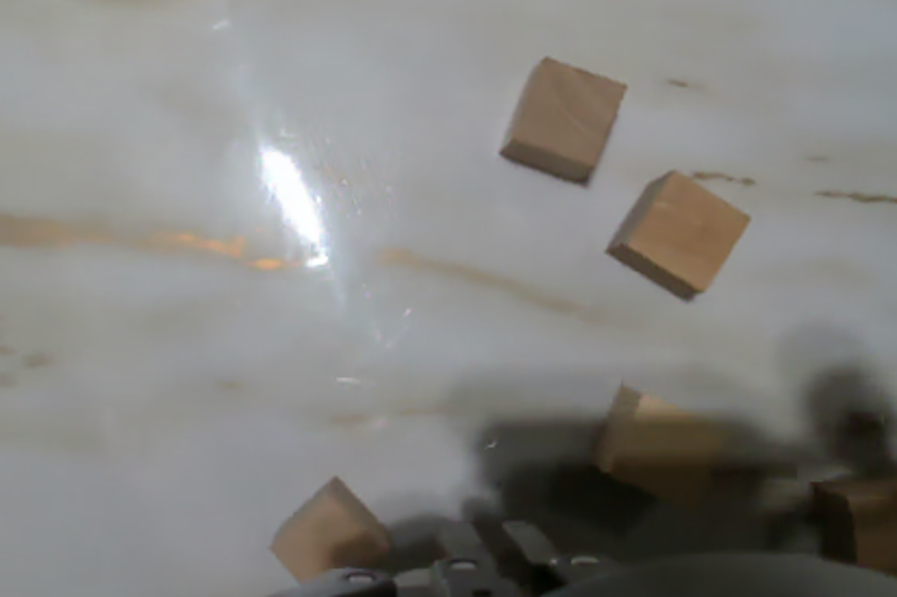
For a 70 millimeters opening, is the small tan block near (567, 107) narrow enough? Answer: yes
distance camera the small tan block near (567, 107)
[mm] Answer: ~324 millimeters
